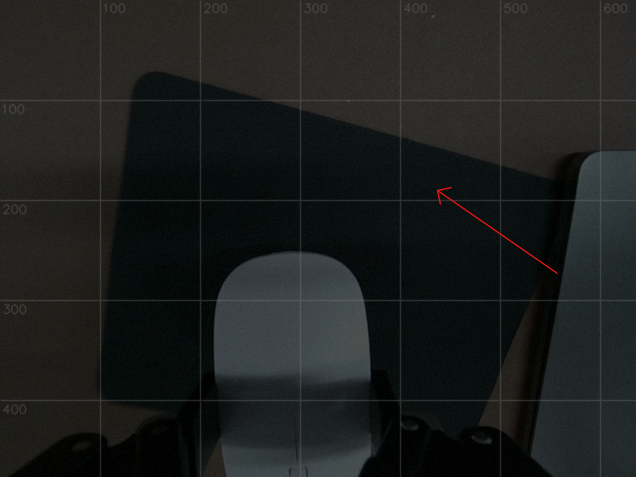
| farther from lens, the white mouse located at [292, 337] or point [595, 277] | point [595, 277] |
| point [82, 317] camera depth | 7.2 inches |
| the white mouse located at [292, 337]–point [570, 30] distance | 7.0 inches |
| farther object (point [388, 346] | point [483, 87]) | point [388, 346] |
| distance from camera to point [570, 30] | 6.6 inches |
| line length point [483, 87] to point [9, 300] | 9.4 inches |
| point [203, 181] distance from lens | 6.7 inches |
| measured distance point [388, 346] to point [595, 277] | 4.3 inches |
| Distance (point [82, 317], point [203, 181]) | 3.5 inches |
